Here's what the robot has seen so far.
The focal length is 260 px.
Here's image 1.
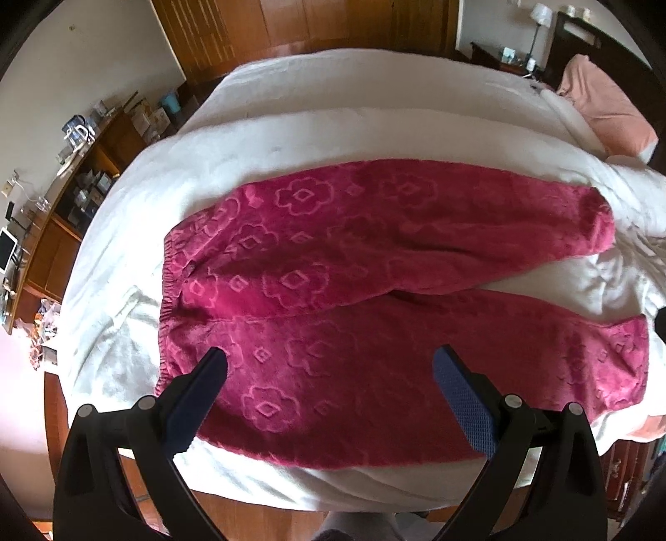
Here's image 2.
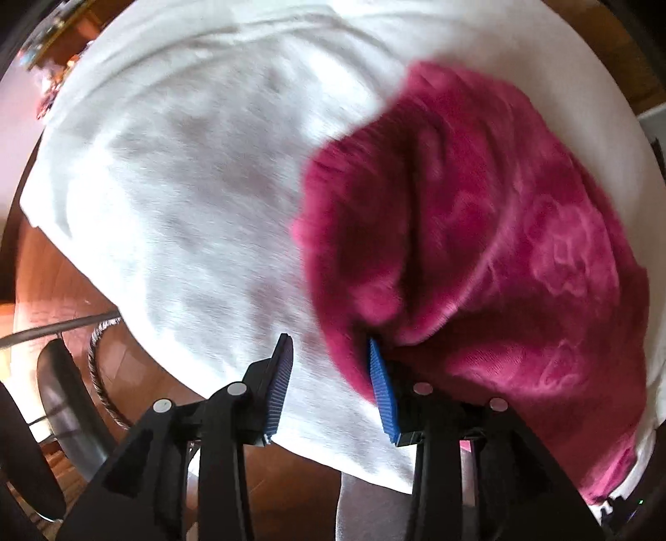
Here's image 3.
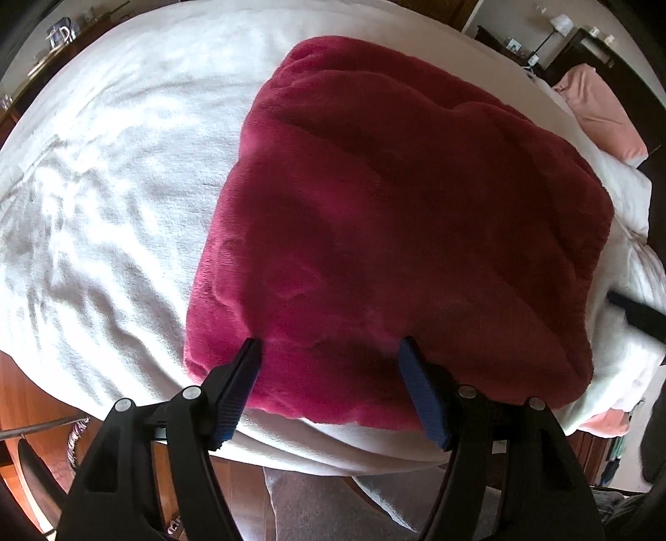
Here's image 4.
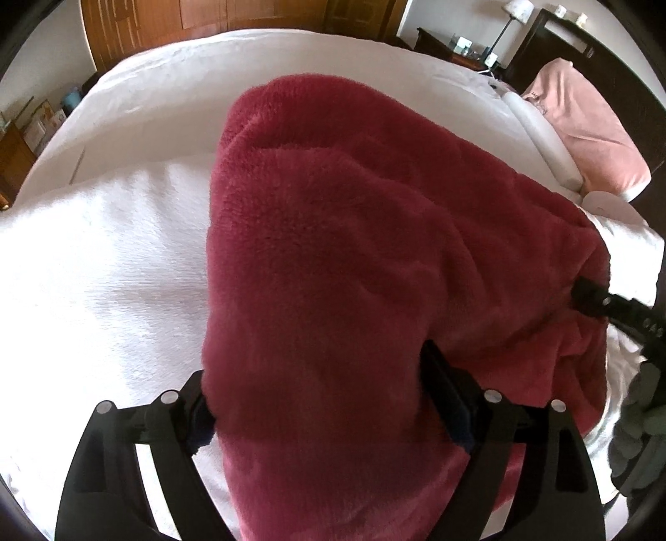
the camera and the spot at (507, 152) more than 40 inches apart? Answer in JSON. {"answer": false}
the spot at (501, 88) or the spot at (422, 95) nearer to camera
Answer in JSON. {"answer": "spot at (422, 95)"}
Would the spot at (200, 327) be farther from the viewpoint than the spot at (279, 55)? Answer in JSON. {"answer": false}
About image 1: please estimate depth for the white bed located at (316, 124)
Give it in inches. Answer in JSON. {"answer_in": 18.3}
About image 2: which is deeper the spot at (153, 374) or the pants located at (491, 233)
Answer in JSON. {"answer": "spot at (153, 374)"}
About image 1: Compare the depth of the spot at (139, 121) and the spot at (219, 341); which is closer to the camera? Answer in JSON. {"answer": "spot at (219, 341)"}
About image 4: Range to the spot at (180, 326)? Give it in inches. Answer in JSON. {"answer_in": 6.4}
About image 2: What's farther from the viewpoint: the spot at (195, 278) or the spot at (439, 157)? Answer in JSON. {"answer": "spot at (195, 278)"}
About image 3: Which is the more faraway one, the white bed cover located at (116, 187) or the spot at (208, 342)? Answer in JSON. {"answer": "white bed cover located at (116, 187)"}
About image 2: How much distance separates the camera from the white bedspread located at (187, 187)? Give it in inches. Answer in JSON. {"answer_in": 6.9}
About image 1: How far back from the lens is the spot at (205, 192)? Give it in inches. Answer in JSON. {"answer_in": 17.5}
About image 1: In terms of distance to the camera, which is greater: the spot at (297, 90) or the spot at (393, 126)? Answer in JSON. {"answer": "spot at (297, 90)"}
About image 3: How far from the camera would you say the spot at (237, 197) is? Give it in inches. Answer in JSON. {"answer_in": 4.4}
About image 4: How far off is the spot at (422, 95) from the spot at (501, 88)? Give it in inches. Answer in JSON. {"answer_in": 24.6}
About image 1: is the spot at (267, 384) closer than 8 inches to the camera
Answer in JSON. {"answer": false}
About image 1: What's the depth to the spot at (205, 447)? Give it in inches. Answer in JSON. {"answer_in": 11.9}
